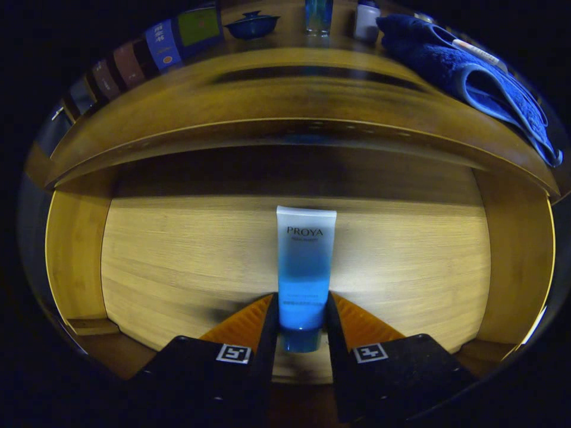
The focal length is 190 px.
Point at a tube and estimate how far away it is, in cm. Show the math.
Position in the image: (304, 267)
Opposite edges: (278, 278), (329, 283)
Apparent size = √((329 - 278)² + (283 - 278)²) = 51 px
Actual size ≈ 3.5 cm
Depth = focal length × actual size / apparent size = 190 × 3.5 / 51 = 13.0 cm
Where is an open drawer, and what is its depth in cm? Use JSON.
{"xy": [186, 255], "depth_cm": 15.6}
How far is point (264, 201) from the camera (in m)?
0.17
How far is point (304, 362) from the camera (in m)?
0.14
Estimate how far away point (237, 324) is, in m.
0.10
